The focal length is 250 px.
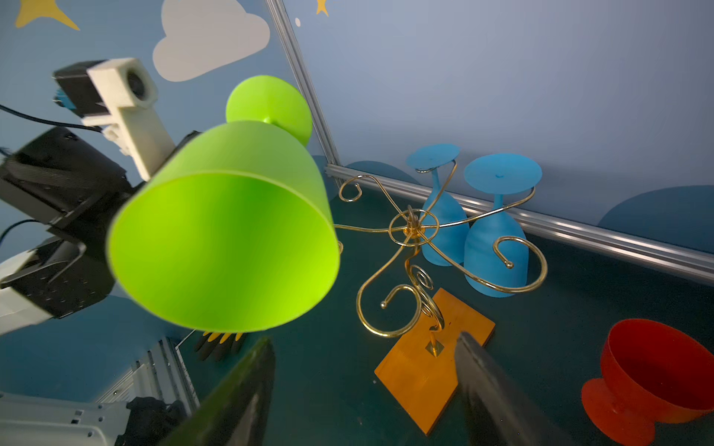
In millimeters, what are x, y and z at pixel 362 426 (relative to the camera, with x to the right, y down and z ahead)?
(8, 353, 436)

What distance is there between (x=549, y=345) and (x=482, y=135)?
1.307ft

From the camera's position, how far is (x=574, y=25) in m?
0.363

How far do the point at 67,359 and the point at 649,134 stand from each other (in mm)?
1237

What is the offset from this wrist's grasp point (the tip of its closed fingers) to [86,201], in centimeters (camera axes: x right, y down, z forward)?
(-25.1, -5.6, 13.5)

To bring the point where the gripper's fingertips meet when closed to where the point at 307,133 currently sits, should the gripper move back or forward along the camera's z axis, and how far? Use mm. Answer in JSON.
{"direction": "forward", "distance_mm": 150}

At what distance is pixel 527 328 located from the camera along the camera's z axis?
1.537ft

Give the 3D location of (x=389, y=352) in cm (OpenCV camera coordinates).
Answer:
(6.3, 26.6, 49.8)

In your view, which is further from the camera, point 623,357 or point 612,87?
point 612,87

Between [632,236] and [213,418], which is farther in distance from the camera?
[632,236]

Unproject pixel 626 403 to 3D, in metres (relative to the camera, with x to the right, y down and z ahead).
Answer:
(0.313, 0.213, 0.292)

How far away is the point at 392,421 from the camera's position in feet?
1.404

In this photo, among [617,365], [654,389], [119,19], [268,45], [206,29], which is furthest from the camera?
[268,45]

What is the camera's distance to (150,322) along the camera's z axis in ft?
2.308

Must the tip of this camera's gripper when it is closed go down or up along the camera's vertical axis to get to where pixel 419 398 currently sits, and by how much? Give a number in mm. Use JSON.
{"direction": "down", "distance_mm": 251}

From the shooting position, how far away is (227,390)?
0.068m

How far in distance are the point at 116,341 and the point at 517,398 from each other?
0.941 meters

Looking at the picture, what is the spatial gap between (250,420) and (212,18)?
83.9 cm

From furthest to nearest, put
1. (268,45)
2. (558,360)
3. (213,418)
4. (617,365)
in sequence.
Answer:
(268,45) → (558,360) → (617,365) → (213,418)

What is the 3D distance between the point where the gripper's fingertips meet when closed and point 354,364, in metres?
0.486

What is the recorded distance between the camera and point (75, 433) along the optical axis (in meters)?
0.361

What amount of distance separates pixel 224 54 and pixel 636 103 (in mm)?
871

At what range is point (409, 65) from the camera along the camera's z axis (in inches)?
22.61

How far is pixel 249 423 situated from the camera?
0.080 meters

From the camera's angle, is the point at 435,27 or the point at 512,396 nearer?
the point at 512,396

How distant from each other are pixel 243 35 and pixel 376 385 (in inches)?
34.42

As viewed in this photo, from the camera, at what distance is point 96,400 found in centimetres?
64.6
